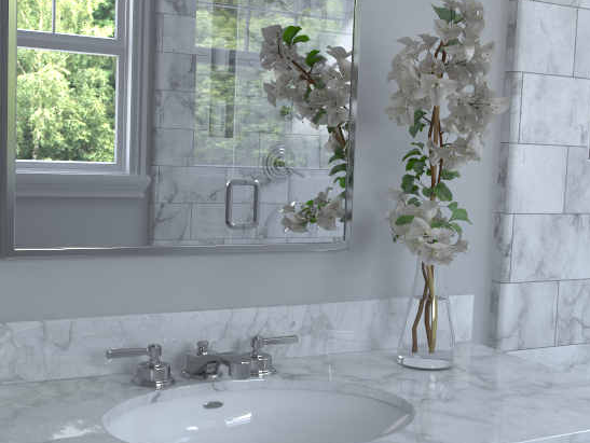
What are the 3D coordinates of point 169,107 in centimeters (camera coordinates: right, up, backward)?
(-23, 21, -178)

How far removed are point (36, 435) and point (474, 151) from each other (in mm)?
940

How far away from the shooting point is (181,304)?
1.85m

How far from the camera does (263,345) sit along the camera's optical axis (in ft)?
6.32

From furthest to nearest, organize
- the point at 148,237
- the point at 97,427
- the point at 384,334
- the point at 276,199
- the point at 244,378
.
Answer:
the point at 384,334 > the point at 276,199 > the point at 148,237 > the point at 244,378 > the point at 97,427

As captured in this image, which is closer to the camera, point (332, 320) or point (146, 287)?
point (146, 287)

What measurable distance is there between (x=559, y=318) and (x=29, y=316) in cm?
343

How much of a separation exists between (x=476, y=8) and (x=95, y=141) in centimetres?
70

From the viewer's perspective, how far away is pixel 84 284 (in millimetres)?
1760

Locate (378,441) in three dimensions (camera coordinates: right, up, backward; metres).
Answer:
(0.13, -0.33, -1.44)

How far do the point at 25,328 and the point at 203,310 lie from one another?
333 millimetres

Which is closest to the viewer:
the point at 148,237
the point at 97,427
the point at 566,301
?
the point at 97,427

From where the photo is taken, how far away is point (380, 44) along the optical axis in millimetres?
2011

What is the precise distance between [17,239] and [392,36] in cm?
87

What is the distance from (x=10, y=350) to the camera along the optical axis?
1.69 m

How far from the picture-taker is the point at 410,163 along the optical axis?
1.91 meters

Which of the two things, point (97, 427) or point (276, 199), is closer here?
point (97, 427)

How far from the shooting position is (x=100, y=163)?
173cm

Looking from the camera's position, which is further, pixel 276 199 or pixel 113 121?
pixel 276 199

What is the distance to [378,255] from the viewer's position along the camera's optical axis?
2.06m

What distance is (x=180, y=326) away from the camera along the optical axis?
1.83 metres

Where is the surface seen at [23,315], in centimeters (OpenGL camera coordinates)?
(-48, -17, -171)

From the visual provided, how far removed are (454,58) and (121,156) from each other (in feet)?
2.05
